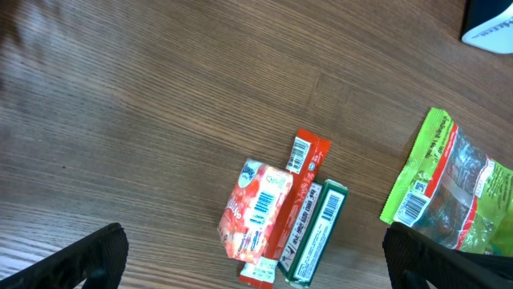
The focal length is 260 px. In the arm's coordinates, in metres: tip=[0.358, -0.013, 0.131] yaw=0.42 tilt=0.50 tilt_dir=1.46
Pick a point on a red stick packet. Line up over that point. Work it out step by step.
Red stick packet: at (310, 148)
Spot straight below the gripper: (213, 177)
Gap right in the picture ~ 0.092 m
Gap up in the picture ~ 0.026 m
Picture right, in the arm's axes = (cos(yaw), sin(yaw)) = (cos(0.42), sin(0.42)) = (0.913, 0.408)
Picture up, in the arm's axes = (-sin(yaw), cos(yaw)) = (-0.408, 0.913)
Move = gap right * picture right + gap up * picture up = 0.092 * (0.913, 0.408) + 0.026 * (-0.408, 0.913) = (0.073, 0.061) m
Target = tip + move = (0.358, -0.013) + (0.073, 0.061) = (0.431, 0.048) m
Distance to move = sqrt(0.073**2 + 0.061**2) = 0.095 m
Lined up already (within 0.02 m)? 0.095 >= 0.02, so no
